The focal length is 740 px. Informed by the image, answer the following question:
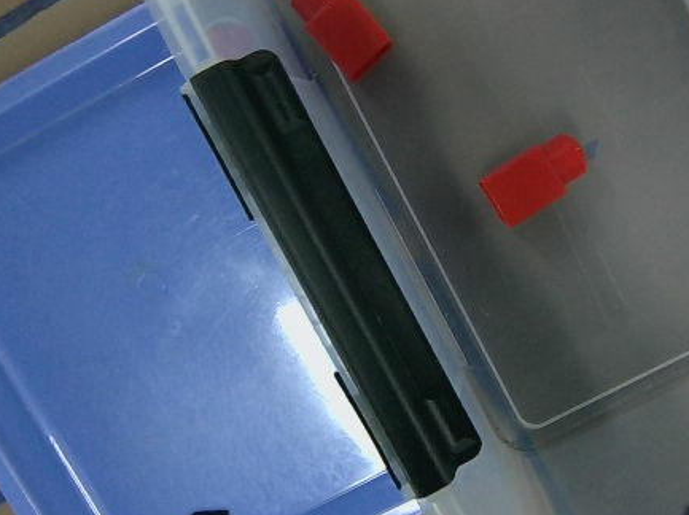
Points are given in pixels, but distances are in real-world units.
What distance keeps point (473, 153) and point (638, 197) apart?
0.102 meters

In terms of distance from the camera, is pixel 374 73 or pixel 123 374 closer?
pixel 374 73

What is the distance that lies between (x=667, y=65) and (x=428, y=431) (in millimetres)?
271

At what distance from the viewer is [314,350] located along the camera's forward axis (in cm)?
45.6

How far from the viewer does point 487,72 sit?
423 mm

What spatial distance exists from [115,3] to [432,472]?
1.075ft

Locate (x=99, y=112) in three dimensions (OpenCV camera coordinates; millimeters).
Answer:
(-144, -86, 447)

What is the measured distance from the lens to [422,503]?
0.951 feet

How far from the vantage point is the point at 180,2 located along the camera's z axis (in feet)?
0.893

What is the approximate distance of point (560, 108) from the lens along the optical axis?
1.386 ft

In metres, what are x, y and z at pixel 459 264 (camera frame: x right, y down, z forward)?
(0.069, 0.004, 0.440)

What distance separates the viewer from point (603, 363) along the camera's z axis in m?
0.440

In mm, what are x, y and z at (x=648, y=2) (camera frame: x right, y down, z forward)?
(175, -147, 410)

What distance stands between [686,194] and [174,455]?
1.156ft

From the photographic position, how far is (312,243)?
0.274 metres

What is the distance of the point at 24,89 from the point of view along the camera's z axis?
0.426 m

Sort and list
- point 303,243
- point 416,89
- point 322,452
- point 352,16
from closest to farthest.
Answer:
point 303,243 < point 352,16 < point 416,89 < point 322,452

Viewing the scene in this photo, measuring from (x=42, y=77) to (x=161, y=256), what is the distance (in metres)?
0.120

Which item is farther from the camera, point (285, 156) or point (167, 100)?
point (167, 100)

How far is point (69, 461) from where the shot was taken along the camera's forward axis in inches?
18.93

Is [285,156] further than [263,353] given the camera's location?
No

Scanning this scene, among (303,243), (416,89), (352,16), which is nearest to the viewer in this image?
(303,243)

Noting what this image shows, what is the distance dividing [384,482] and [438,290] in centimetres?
12.6
